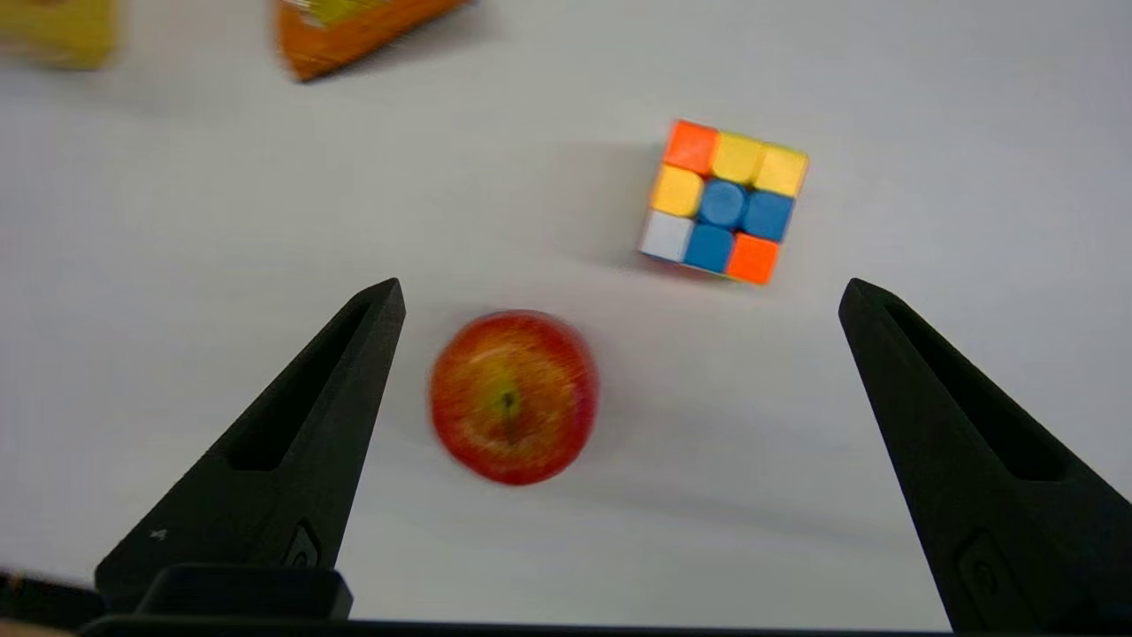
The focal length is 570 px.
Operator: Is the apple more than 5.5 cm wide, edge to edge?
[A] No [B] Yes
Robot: [B] Yes
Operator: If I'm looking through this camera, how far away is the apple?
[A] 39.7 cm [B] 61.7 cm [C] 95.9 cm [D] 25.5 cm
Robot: [D] 25.5 cm
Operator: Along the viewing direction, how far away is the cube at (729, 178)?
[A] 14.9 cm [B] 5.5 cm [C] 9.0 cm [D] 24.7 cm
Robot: [D] 24.7 cm
